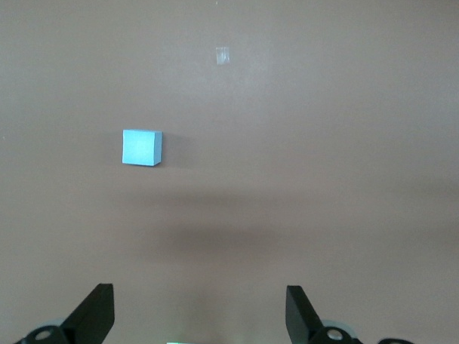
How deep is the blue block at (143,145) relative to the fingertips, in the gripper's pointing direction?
37.3 centimetres.

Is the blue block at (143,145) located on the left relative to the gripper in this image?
Yep.

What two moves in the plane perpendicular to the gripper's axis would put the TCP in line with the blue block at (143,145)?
12.9 centimetres left; 9.4 centimetres up.

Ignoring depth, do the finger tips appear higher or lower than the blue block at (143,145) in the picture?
Lower.

